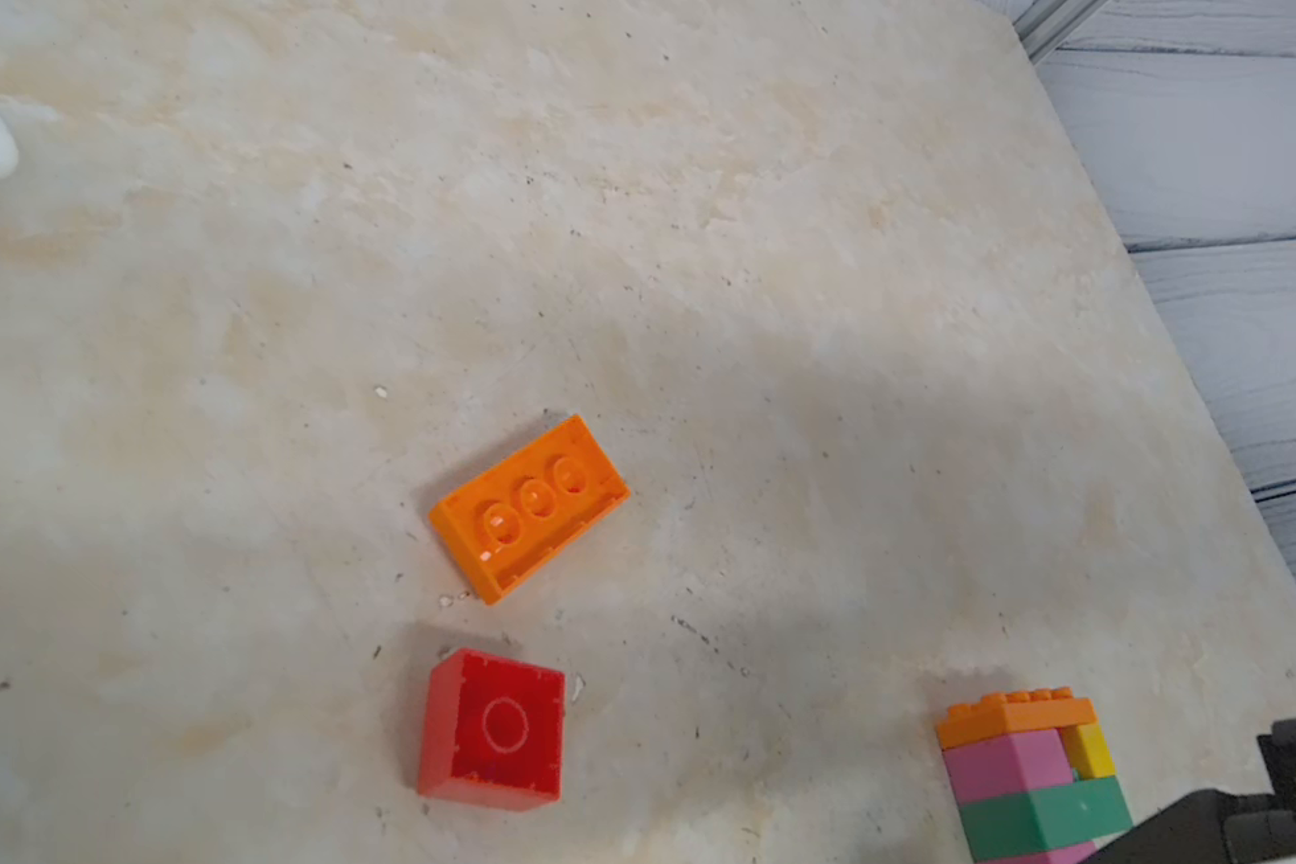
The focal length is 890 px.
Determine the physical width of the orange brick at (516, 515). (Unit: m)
about 0.031 m
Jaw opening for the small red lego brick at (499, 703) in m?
about 0.036 m
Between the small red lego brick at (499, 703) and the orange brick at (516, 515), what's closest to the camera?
the small red lego brick
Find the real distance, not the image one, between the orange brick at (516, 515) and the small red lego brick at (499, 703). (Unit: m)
about 0.055 m
